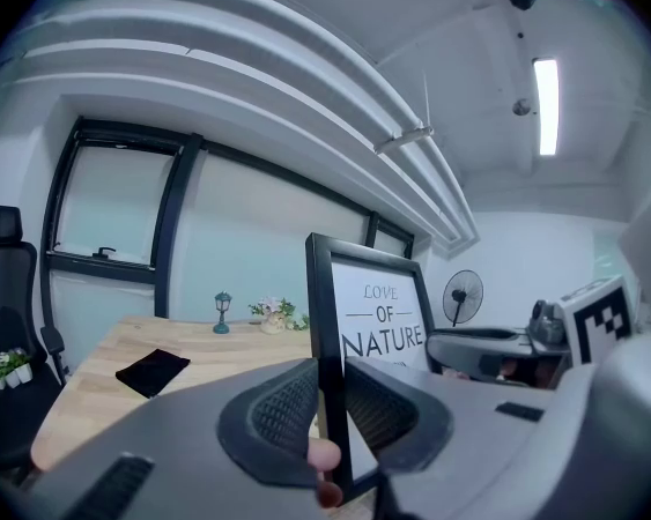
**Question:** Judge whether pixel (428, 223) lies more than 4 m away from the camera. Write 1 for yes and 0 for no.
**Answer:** 0

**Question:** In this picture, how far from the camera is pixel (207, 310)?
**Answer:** 1.027 m

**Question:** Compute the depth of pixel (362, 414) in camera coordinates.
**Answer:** 0.077 m

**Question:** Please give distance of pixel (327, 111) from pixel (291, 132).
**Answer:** 0.249 m

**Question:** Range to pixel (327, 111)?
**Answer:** 0.866 m

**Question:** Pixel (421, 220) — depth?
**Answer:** 1.904 m

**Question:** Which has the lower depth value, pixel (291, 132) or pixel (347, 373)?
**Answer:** pixel (347, 373)

